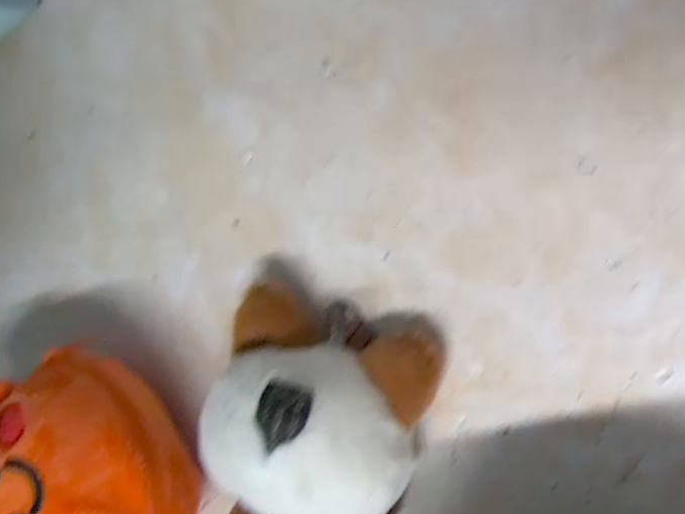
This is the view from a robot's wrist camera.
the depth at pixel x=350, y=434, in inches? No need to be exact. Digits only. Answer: 9
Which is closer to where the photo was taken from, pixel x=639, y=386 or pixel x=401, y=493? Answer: pixel x=639, y=386
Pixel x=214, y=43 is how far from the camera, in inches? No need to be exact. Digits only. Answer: 11
